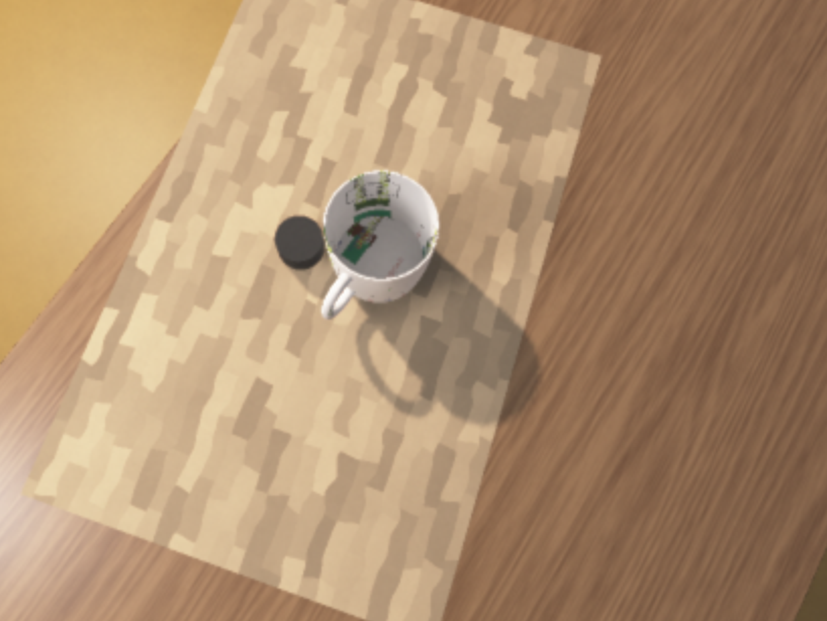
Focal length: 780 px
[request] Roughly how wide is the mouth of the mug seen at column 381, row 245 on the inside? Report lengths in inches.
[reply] 4
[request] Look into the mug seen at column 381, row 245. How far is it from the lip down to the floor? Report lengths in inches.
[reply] 4
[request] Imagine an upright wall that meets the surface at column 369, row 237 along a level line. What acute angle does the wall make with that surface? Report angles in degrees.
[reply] 90
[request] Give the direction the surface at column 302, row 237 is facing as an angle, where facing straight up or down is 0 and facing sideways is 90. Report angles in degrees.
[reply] 0
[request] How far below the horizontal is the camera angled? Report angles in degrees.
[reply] 77
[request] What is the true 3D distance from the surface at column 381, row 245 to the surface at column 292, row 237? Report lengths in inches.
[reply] 4
